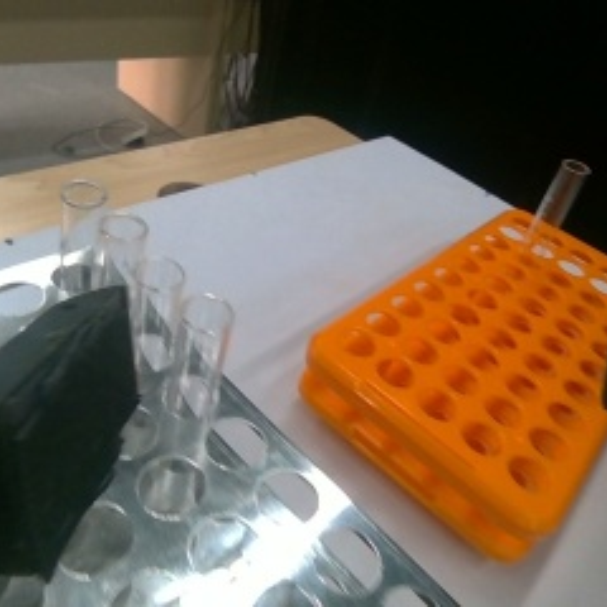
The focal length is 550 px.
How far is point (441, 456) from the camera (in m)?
0.218
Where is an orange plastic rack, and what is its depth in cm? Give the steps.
Pixel: (453, 378)
Edge pixels: (365, 302), (605, 438)
Apparent span = √((605 − 365)² + (438 − 302)²) = 276 px
Physical span ≈ 12.5 cm
Depth = focal length × physical span / apparent span = 550 × 12.5 / 276 = 24.9 cm
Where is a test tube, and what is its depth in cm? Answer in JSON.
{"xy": [84, 196], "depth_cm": 18.3}
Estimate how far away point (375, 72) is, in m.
1.312
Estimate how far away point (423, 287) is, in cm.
30.4
